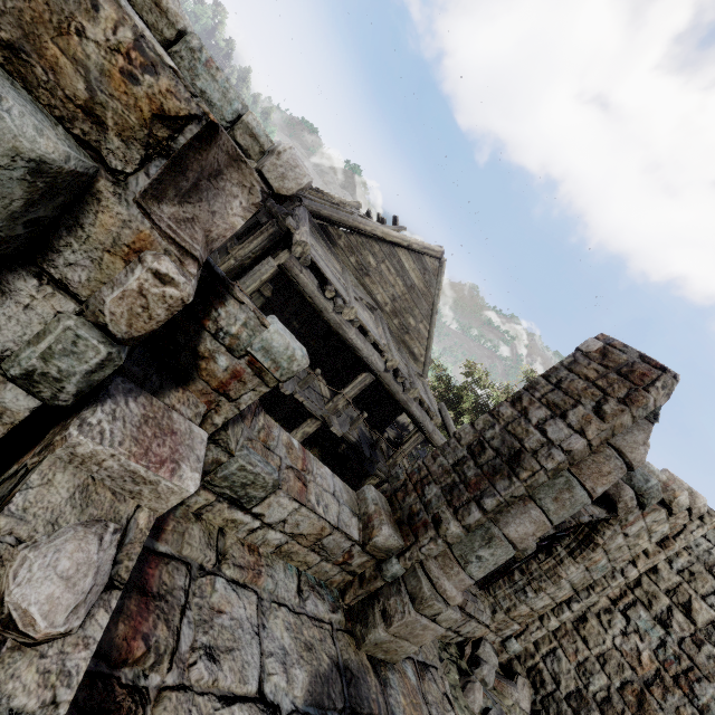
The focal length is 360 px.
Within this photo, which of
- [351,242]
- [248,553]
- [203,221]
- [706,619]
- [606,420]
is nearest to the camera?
[203,221]

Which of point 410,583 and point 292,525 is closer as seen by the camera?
point 292,525

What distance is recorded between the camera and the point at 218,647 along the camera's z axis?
3.07 metres

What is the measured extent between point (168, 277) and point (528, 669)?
1037cm

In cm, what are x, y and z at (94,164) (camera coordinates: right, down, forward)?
(-101, -74, 137)

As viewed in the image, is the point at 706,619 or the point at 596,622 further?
the point at 596,622

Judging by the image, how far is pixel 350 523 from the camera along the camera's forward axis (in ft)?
15.8

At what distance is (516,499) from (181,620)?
13.5ft

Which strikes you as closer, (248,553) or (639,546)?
(248,553)

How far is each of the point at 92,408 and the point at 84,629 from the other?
3.46 feet

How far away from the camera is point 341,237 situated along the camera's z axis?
11148 mm

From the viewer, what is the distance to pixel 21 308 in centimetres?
156

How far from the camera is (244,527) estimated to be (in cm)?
411

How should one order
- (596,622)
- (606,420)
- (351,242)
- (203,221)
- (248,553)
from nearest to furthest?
1. (203,221)
2. (248,553)
3. (606,420)
4. (596,622)
5. (351,242)

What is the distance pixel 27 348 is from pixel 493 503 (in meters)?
5.01

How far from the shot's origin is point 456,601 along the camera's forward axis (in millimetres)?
4832

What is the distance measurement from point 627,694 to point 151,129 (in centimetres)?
1070

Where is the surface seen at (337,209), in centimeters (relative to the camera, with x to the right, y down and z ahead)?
(-59, -447, 1080)

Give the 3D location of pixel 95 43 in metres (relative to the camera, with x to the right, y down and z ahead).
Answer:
(-0.91, -1.09, 1.24)

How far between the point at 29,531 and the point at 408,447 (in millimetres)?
12781

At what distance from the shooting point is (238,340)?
275 cm

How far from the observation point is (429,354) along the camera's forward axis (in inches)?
578

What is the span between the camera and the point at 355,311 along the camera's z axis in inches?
384
